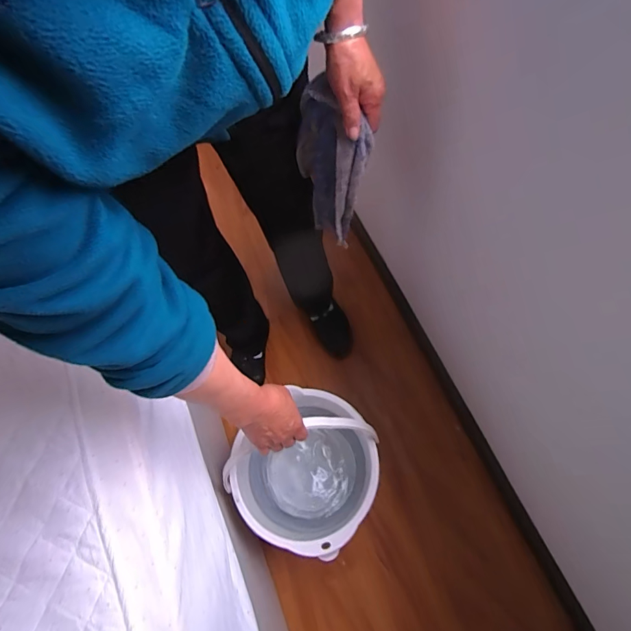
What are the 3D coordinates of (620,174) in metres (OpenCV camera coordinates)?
(0.318, -0.147, 0.417)

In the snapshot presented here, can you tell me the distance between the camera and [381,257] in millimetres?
1052

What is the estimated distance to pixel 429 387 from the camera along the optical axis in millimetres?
1003

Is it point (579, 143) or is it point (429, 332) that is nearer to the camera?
point (579, 143)

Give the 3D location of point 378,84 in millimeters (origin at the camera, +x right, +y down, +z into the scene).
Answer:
(73, -266, 459)

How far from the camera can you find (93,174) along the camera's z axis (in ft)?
0.661

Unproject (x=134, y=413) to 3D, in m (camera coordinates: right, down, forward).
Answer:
(-0.254, 0.138, 0.562)

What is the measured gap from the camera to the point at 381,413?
3.337 ft

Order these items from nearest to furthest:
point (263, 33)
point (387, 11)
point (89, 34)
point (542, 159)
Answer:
point (89, 34), point (263, 33), point (542, 159), point (387, 11)

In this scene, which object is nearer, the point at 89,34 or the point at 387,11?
the point at 89,34

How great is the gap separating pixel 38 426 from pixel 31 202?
0.458 m

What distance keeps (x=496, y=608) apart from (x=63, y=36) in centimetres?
103.9

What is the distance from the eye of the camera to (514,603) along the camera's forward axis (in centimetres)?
78.3

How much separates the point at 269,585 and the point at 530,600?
521mm

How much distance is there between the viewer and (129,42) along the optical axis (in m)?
0.166

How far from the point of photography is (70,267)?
0.235 metres

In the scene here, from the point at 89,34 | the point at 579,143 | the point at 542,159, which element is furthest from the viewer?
the point at 542,159

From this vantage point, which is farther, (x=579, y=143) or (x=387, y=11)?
(x=387, y=11)

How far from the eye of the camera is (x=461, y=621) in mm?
793

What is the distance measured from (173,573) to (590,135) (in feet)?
2.279

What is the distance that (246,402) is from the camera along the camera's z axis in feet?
1.520

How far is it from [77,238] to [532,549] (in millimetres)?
957

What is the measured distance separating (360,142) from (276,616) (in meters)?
0.906
